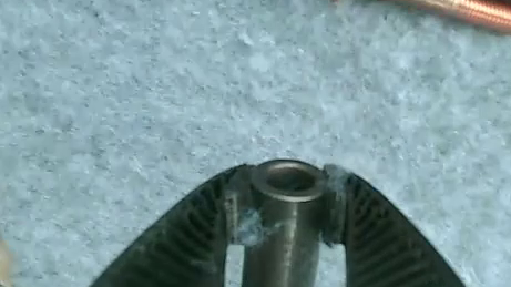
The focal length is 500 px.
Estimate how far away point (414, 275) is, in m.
0.09
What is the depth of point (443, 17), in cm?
17.2
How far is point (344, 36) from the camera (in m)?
0.17
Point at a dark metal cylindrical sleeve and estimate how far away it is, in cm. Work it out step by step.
Position in the image: (280, 265)
Edge pixels: (256, 238), (319, 244)
Apparent size = √((319 − 256)² + (244 − 238)²) = 63 px
True size ≈ 1.5 cm
Distance = focal length × true size / apparent size = 500 × 1.5 / 63 = 11.9 cm
